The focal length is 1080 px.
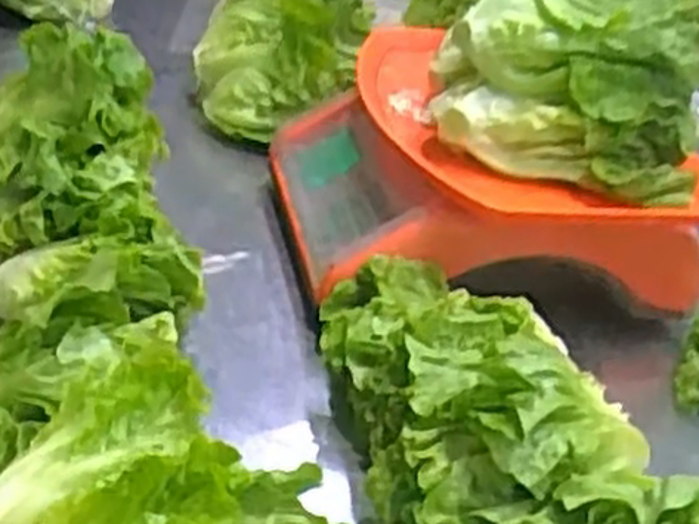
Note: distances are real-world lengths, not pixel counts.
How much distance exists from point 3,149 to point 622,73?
1.388 ft

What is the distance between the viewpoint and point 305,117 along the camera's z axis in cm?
99.2

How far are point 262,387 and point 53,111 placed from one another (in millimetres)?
258

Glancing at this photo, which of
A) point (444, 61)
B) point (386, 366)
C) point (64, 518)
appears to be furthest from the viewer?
point (444, 61)

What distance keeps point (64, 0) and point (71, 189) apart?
525 mm

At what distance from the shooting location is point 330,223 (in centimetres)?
88.2

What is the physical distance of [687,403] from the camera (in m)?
0.808

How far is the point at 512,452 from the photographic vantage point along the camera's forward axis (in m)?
0.570

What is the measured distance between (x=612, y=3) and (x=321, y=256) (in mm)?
262

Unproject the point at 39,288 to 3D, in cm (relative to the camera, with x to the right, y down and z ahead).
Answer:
(-21.1, 1.7, 71.8)

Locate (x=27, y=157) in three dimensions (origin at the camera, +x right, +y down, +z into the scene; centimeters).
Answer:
(-22.5, -7.4, 74.4)

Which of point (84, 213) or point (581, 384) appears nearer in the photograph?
point (581, 384)

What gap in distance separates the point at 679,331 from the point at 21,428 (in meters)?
0.544

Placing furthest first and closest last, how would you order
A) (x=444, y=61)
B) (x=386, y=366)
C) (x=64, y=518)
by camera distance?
1. (x=444, y=61)
2. (x=386, y=366)
3. (x=64, y=518)

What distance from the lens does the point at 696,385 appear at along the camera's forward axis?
800 mm

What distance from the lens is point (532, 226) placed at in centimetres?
78.2

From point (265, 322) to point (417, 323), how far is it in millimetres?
169

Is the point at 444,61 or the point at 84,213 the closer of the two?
the point at 84,213

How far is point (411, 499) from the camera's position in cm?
59.1

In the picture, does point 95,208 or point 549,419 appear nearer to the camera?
point 549,419

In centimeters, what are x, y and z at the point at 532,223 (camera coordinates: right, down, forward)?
(12.3, -2.5, 77.8)

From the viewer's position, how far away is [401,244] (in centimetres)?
79.9

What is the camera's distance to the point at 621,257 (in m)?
0.825
